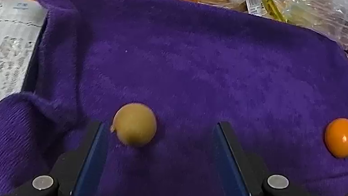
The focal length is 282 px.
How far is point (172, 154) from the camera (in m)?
0.177
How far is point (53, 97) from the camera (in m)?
0.173
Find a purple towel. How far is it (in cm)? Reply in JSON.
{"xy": [211, 60], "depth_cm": 26.8}
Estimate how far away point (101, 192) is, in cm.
14.4
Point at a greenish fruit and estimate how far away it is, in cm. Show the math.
Location: (134, 124)
Endpoints: (123, 106), (147, 143)
Span in pixels = sqrt((147 - 123)^2 + (143 - 106)^2) = 44 px
Physical span ≈ 2.6 cm
Distance from the camera = focal length * physical span / span in pixels = 282 * 2.6 / 44 = 16.7 cm
